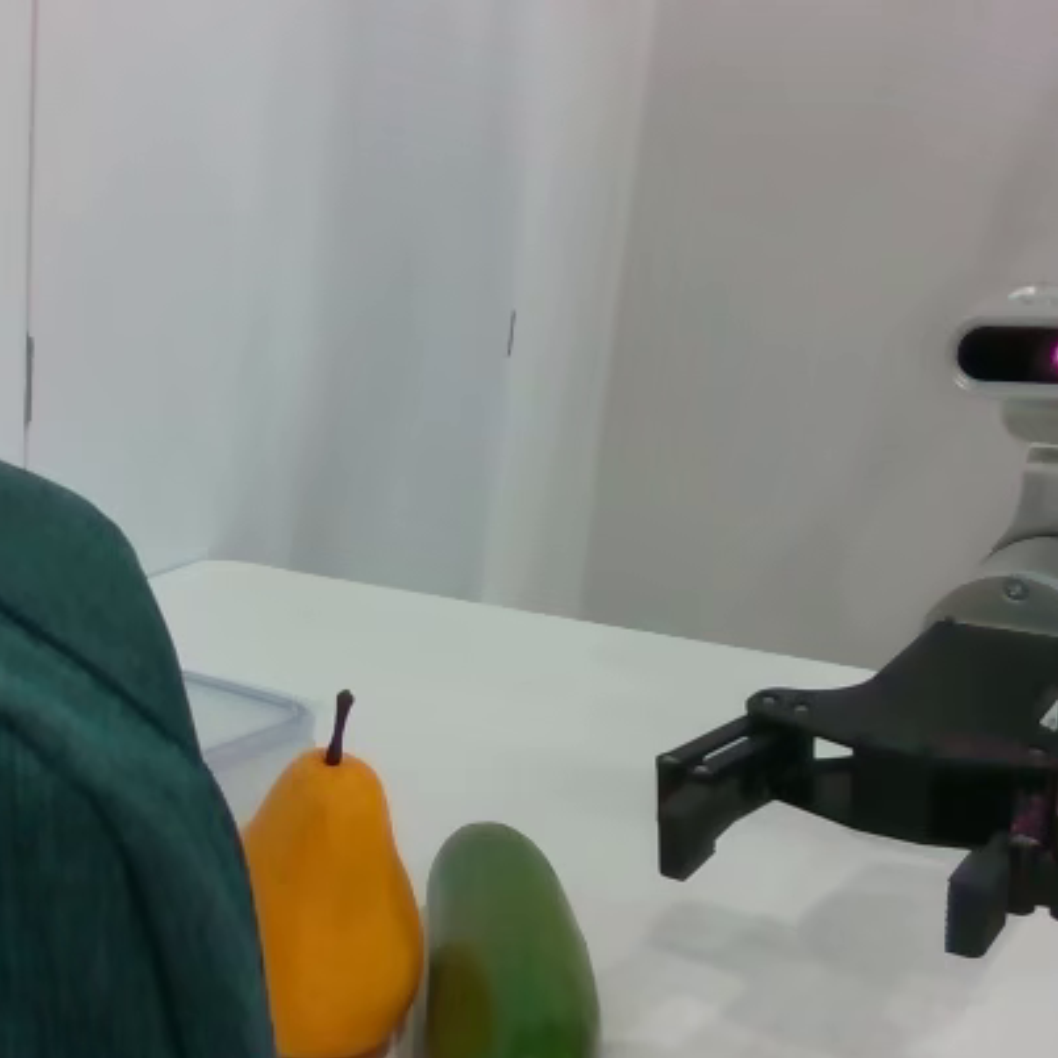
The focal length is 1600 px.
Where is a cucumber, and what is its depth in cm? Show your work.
Pixel: (514, 998)
Opposite edges: (426, 1004), (597, 1009)
Size in pixels = √((597 - 426)² + (1009 - 1004)²) = 171 px
Physical size ≈ 4.6 cm
Depth = focal length · physical size / size in pixels = 1600 · 4.6 / 171 = 43.0 cm
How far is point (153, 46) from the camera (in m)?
0.82
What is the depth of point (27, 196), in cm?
75.0
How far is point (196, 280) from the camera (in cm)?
89.7
